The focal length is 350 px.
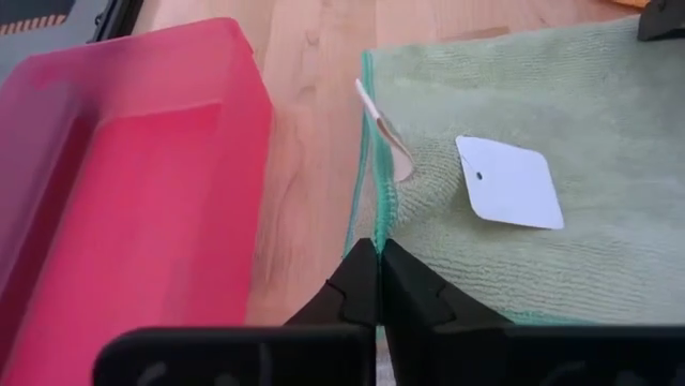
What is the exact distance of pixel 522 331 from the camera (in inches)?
1.39

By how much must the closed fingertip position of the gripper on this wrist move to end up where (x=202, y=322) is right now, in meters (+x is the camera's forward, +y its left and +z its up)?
(0.057, 0.079, -0.042)

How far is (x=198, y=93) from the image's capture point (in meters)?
0.270

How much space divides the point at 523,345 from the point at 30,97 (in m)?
0.346

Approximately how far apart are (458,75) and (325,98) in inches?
3.70

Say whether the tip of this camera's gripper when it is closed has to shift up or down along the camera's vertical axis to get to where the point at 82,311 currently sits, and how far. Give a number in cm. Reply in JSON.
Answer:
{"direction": "down", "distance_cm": 5.8}

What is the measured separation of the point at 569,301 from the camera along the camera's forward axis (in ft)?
0.517

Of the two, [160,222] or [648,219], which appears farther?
[160,222]

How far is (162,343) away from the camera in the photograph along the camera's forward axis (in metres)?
0.035

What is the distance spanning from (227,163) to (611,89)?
224mm

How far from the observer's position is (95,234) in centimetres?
25.3

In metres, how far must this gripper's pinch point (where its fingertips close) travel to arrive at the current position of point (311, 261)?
0.107

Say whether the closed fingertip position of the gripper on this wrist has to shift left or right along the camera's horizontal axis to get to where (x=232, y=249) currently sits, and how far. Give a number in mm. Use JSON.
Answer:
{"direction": "left", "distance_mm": 74}

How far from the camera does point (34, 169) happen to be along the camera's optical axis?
0.849 ft

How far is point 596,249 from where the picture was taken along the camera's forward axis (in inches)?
6.56

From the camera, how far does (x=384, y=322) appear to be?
0.093 m

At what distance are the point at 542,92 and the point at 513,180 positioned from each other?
0.068m

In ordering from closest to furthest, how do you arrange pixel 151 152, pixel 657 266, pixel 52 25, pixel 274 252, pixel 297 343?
pixel 297 343 → pixel 657 266 → pixel 274 252 → pixel 151 152 → pixel 52 25

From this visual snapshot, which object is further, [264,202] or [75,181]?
[75,181]

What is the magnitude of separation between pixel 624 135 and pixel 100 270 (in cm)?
34.0

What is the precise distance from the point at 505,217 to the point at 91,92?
32.1 centimetres

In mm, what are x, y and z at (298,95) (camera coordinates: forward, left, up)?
(265, 36, 76)

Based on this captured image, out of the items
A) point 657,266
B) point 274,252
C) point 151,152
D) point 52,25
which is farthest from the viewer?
point 52,25

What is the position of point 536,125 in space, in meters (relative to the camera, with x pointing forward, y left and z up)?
(0.200, -0.111, 0.041)

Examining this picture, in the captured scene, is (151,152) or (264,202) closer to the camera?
(264,202)

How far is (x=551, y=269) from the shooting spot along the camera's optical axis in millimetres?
164

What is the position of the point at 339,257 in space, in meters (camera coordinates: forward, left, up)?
(0.207, 0.003, -0.037)
